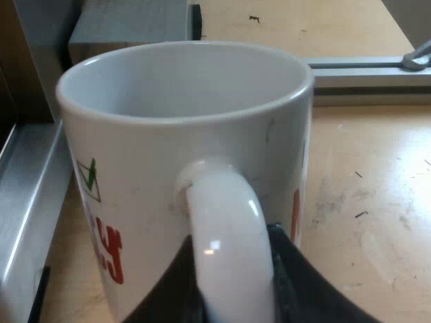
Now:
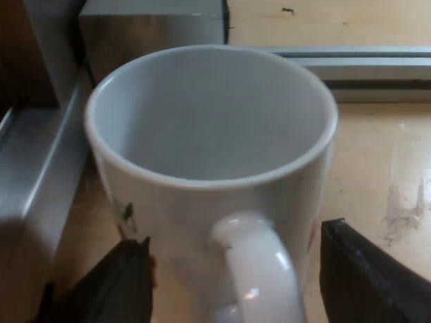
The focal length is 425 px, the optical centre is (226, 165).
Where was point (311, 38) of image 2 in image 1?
[273, 45]
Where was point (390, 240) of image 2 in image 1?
[317, 222]
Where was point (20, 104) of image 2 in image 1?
[21, 121]
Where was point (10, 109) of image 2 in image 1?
[14, 126]
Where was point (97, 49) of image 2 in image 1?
hidden
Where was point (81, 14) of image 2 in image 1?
[70, 42]
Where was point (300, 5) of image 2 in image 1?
[267, 13]
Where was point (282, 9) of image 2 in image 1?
[249, 17]
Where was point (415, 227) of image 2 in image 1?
[338, 211]
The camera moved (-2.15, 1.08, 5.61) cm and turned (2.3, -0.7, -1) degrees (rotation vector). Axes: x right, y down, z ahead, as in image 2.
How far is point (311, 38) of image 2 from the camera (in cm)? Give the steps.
Match in image 1: (273, 45)
Lens distortion: small
With the camera's turn undone = (273, 45) rotated by (-2.3, 0.7, 1) degrees = (280, 64)
Parallax in x = 280 - 311 = -31 px
Pixels from centre = 280 - 226 = 54 px
Depth = (focal length * move right - pixels from centre * move ahead) / parallax = (425 * (-2.15) - 54 * 5.61) / (-31) = (-913.75 - 302.94) / (-31) = -1216.69 / (-31) = 39.2 cm
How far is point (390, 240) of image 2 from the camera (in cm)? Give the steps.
Match in image 1: (317, 222)
Lens distortion: small
With the camera's turn undone = (317, 222) rotated by (-2.3, 0.7, 1) degrees = (322, 241)
Parallax in x = 322 - 390 = -68 px
Pixels from centre = 322 - 226 = 96 px
Depth = (focal length * move right - pixels from centre * move ahead) / parallax = (425 * (-2.15) - 96 * 5.61) / (-68) = (-913.75 - 538.56) / (-68) = -1452.31 / (-68) = 21.4 cm
